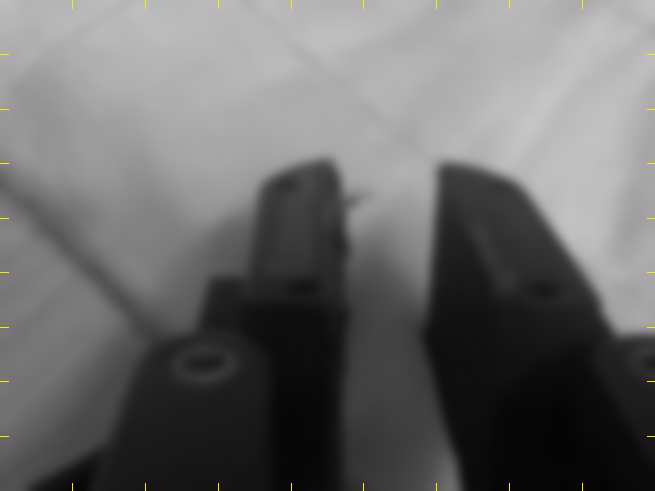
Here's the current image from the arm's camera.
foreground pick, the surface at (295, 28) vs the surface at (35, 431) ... The surface at (35, 431)
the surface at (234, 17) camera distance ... 5 inches
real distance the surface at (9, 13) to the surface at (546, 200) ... 3 inches
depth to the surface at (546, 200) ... 5 inches
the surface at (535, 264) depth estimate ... 3 inches
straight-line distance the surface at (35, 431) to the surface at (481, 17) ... 4 inches
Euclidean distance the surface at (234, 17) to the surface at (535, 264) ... 3 inches
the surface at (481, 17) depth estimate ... 5 inches
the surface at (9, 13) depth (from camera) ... 5 inches
